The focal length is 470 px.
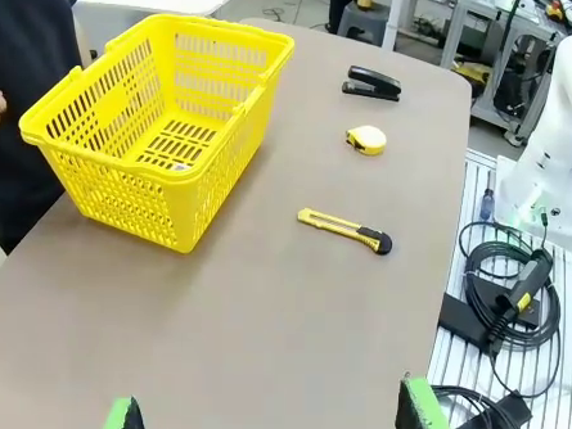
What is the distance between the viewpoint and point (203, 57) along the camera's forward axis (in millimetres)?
736

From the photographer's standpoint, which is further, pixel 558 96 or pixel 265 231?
pixel 558 96

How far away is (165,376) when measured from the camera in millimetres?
510

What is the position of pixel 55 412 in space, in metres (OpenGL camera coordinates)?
(-0.266, -0.229, -0.460)

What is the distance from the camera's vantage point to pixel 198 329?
0.557 meters

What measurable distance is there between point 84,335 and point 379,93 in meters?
0.719

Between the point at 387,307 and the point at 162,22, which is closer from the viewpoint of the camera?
the point at 387,307

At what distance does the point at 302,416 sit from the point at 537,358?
49.2cm

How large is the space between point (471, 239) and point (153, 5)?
3.366ft

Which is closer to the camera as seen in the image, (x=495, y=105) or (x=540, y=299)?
(x=540, y=299)

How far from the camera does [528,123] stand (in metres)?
2.295

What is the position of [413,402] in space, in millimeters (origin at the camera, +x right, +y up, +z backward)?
(36, -50, -116)

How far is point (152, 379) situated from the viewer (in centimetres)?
50.6

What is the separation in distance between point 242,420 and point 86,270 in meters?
0.296

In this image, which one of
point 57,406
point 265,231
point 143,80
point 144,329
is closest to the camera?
point 57,406

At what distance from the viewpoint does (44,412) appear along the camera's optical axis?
1.500ft

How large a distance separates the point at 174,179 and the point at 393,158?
1.526 ft

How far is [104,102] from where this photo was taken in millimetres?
644

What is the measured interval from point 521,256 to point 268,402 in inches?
25.11

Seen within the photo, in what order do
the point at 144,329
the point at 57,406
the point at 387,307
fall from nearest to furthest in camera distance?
the point at 57,406 < the point at 144,329 < the point at 387,307

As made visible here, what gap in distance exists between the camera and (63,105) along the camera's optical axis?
565mm

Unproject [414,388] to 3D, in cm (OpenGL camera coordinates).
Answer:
(3.7, -4.8, -12.1)

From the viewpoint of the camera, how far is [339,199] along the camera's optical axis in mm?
727
